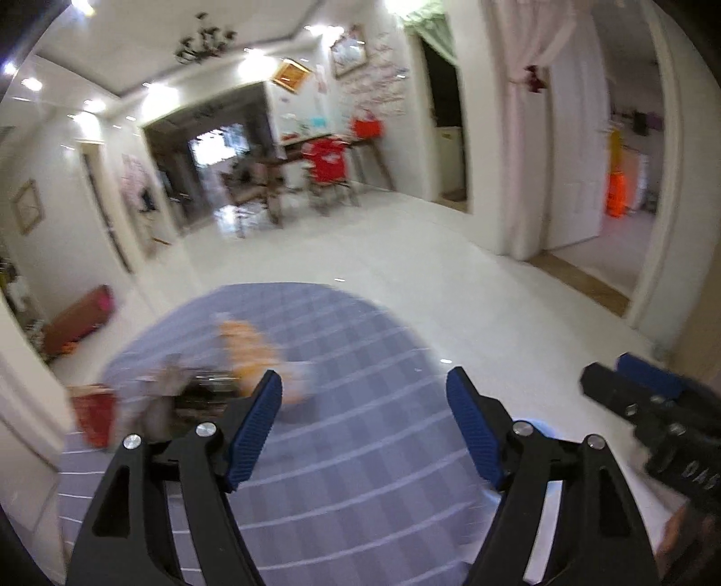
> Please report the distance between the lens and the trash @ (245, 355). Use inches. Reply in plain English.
Measured from the camera, the trash @ (245, 355) is 10.6 in away.
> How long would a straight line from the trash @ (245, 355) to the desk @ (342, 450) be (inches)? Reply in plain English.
The real-world distance between the trash @ (245, 355) and the desk @ (342, 450) is approximately 5.6 in.
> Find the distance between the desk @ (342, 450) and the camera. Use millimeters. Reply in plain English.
Seen from the camera, the desk @ (342, 450) lies at a depth of 198 mm.
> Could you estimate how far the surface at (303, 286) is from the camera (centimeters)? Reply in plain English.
The range from the camera to the surface at (303, 286) is 40.7 cm.
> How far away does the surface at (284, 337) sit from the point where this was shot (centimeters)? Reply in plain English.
The estimated depth of the surface at (284, 337) from the camera is 32.4 cm.
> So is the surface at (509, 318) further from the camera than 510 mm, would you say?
yes
